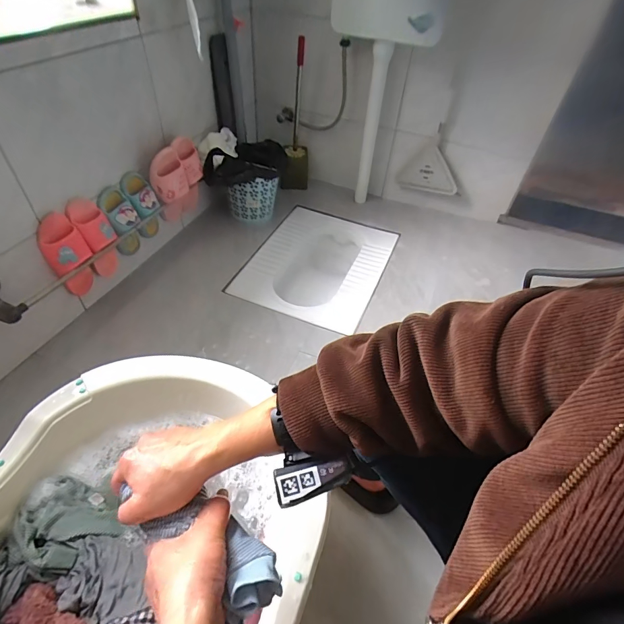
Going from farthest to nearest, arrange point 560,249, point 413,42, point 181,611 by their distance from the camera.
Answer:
point 560,249
point 413,42
point 181,611

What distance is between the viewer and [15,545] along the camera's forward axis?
57.7 centimetres

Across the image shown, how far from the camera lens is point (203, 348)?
103.0 cm

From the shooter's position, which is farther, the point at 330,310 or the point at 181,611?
the point at 330,310

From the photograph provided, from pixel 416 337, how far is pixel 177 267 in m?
1.024

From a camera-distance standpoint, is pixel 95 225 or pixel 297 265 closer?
pixel 95 225

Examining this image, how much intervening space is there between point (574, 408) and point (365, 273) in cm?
111.8

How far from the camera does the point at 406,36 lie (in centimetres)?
119.8

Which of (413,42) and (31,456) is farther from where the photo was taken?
(413,42)

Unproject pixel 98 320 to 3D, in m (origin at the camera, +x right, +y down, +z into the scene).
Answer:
(-0.562, 0.022, 0.996)

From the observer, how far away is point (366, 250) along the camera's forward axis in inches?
54.79

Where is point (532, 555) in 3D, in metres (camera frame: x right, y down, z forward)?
(0.103, 0.113, 0.176)

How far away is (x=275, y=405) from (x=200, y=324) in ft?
2.582

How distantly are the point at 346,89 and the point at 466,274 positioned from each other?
2.687 feet

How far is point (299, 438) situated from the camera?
0.334 meters

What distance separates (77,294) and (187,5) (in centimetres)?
80.3

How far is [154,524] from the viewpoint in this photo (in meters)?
0.356

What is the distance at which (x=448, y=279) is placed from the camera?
1.293 meters

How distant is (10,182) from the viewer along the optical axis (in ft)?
2.572

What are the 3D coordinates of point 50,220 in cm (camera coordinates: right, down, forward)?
(-61.7, -21.6, 89.6)

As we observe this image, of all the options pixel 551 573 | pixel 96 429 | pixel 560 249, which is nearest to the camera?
pixel 551 573

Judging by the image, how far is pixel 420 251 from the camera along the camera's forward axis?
1394 mm

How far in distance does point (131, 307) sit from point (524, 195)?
1565 mm
